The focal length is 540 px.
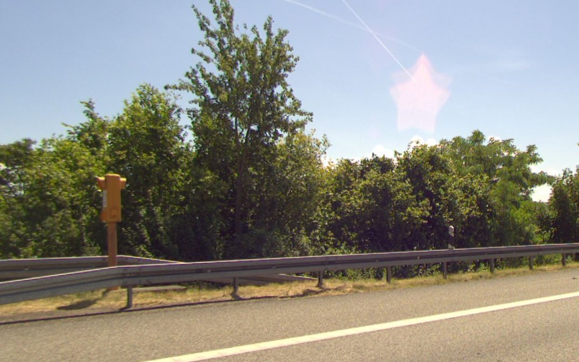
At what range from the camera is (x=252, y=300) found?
9.71 metres

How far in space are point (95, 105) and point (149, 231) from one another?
21.2 ft

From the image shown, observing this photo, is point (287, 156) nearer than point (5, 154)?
No

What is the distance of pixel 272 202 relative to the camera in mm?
15083

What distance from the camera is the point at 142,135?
14.8 metres

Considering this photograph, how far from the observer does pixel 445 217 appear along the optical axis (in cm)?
1793

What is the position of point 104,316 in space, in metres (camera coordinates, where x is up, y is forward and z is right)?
(-1.94, 8.35, -2.69)

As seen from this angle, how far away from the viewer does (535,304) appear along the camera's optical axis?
8762mm

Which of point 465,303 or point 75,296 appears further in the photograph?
point 75,296

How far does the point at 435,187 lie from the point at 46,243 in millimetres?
12210

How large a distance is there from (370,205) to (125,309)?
977cm

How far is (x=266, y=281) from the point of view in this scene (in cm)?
1190

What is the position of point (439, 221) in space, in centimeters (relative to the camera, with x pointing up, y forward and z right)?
(-133, 1803, 513)

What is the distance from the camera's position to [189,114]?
15138 millimetres

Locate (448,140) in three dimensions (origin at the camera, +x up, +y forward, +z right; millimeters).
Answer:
(1833, 24461, 7367)

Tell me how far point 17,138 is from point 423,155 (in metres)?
12.2

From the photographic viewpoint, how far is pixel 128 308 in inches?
351

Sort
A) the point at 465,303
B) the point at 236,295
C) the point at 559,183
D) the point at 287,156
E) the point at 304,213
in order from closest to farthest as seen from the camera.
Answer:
1. the point at 465,303
2. the point at 236,295
3. the point at 287,156
4. the point at 304,213
5. the point at 559,183

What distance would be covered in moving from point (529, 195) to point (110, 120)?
16282 mm

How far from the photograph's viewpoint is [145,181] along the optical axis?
14.1m

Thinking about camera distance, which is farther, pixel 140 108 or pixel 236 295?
pixel 140 108

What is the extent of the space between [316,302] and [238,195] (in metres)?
6.41

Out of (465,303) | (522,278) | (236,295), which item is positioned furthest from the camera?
(522,278)
